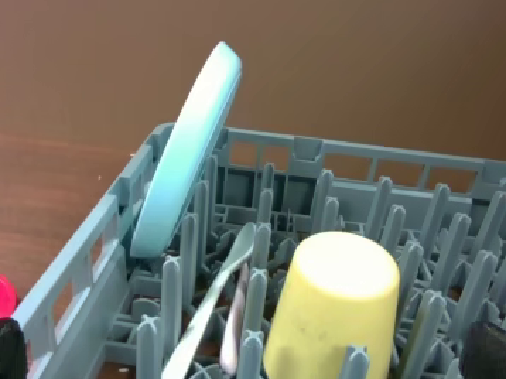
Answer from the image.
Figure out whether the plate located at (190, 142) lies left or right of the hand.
left
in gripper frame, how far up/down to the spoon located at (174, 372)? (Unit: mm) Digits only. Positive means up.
-146
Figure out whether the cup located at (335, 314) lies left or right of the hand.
right
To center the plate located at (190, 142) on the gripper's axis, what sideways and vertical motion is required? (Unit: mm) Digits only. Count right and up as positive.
-35, -28
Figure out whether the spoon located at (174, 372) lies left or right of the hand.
left
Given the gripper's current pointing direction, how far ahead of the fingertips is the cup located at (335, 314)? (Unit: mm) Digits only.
107
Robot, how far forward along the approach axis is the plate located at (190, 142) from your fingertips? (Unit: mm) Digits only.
193
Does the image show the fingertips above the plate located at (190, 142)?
no
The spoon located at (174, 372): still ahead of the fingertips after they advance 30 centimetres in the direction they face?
no
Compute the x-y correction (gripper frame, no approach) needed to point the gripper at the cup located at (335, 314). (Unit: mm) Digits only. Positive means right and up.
45, -87
